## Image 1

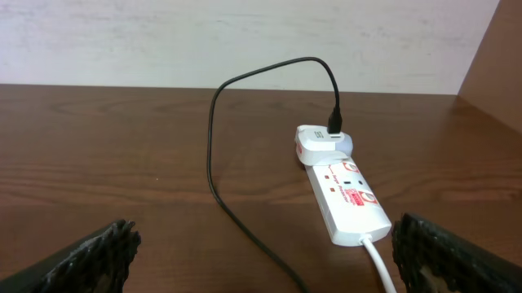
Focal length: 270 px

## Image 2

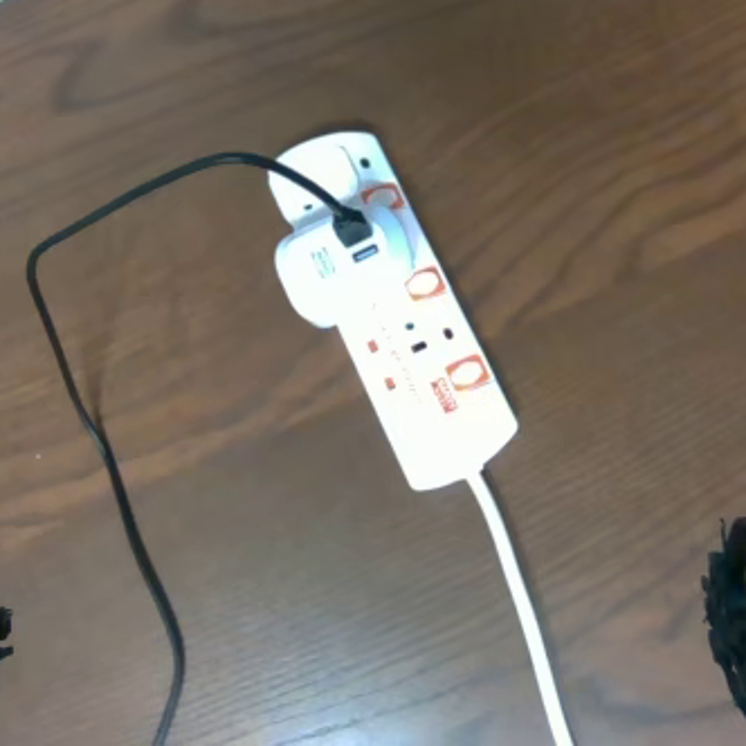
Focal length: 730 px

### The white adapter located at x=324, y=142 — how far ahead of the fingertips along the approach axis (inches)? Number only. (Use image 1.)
9.4

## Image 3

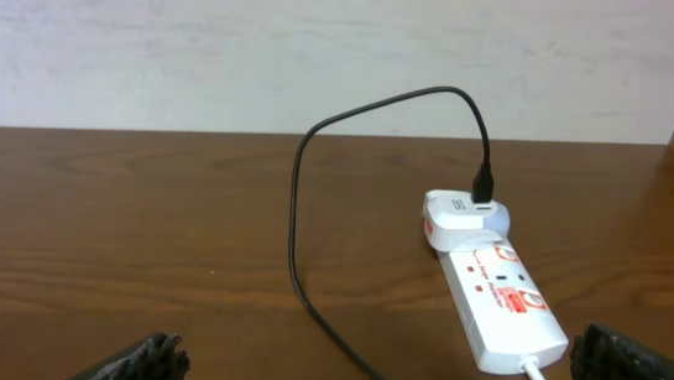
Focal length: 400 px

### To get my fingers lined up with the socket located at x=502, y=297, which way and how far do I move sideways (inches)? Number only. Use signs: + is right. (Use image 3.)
3.9

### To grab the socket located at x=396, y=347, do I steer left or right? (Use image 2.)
right

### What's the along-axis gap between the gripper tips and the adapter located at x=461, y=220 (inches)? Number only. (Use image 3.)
9.3

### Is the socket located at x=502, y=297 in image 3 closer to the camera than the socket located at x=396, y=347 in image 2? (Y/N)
Y

